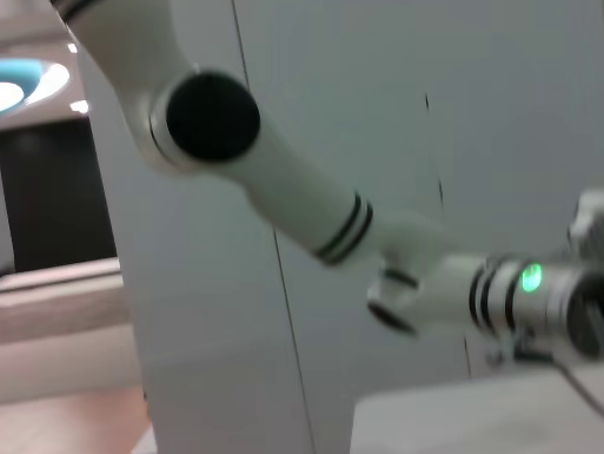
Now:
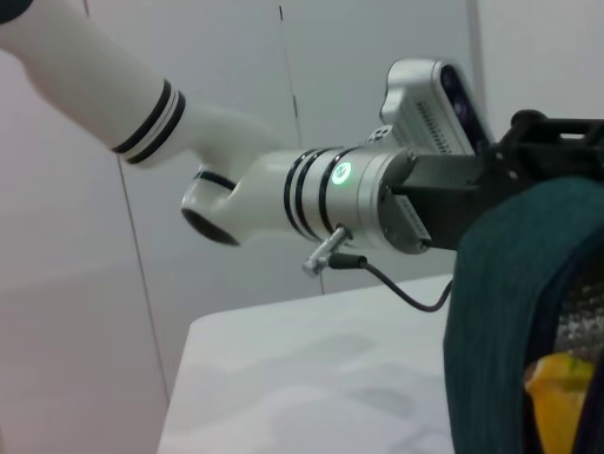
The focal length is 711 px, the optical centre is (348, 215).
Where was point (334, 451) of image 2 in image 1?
out of view
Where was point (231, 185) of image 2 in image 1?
[413, 283]
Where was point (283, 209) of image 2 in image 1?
[467, 308]
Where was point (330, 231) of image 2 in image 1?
[512, 330]
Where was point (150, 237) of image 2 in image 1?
[303, 310]
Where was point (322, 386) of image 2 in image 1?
out of view
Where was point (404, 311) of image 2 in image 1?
[573, 400]
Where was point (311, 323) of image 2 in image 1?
[479, 408]
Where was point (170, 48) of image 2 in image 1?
[325, 135]
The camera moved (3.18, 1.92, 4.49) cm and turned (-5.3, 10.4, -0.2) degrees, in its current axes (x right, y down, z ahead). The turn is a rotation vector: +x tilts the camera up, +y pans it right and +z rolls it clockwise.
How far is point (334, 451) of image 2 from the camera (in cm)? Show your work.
Match in image 1: out of view, so can't triangulate
Depth ≈ 45.7 cm
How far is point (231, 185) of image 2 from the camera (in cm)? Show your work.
Match in image 1: (413, 283)
Lens distortion: small
With the camera's turn undone = (413, 283) rotated by (5.3, -10.4, 0.2) degrees = (283, 217)
Parallax in x = 283 - 231 = 52 px
Pixels from centre = 283 - 348 = -65 px
Depth = (focal length × move right - pixels from centre × move ahead) / parallax = (711 × 3.18 - (-65) × 4.49) / 52 = (2260.98 - (-291.85)) / 52 = 2552.83 / 52 = 49.1 cm
